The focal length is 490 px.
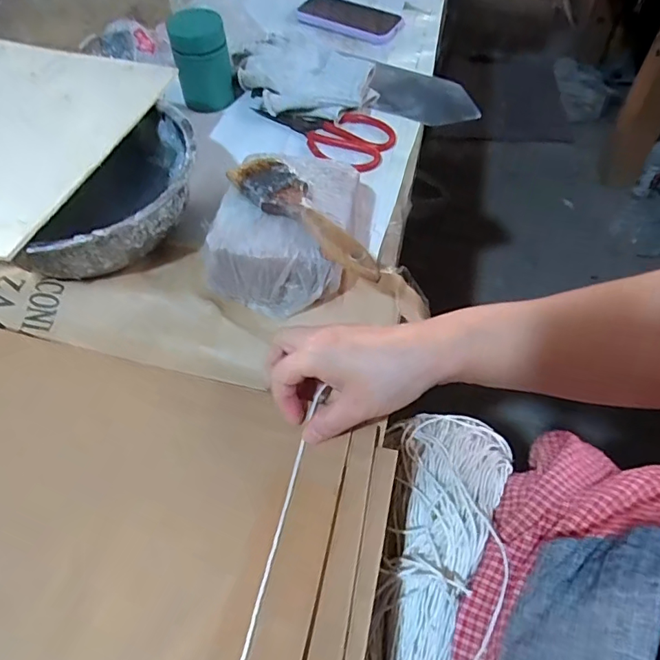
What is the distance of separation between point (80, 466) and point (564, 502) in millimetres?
364

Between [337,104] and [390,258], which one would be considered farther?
[337,104]

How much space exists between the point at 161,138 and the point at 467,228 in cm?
111.1

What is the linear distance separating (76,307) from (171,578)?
24.9 centimetres

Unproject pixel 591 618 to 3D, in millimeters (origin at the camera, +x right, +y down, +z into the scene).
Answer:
(141, 156, 266)

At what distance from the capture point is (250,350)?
408 millimetres

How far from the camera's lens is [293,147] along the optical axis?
58.5cm

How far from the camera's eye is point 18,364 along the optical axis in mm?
395

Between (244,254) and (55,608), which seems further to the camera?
(244,254)

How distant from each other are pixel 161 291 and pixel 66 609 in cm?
25.1

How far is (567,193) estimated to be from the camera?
1573mm

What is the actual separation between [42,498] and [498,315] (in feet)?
1.106

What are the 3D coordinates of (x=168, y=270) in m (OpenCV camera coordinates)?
(-0.151, -0.056, 0.462)

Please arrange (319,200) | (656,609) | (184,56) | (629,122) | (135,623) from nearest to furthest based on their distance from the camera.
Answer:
(656,609) < (135,623) < (319,200) < (184,56) < (629,122)

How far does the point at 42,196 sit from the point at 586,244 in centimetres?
142.9

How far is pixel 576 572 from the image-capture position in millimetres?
304

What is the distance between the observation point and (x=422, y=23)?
0.759 meters

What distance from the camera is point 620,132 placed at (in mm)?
1351

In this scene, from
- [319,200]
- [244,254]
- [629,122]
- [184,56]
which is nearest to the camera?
[244,254]

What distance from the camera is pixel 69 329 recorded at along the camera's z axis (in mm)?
428

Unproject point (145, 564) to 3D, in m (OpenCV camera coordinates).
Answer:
(-0.119, 0.151, 0.319)

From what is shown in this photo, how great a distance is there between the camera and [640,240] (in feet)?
4.481

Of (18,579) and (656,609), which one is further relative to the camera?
(18,579)
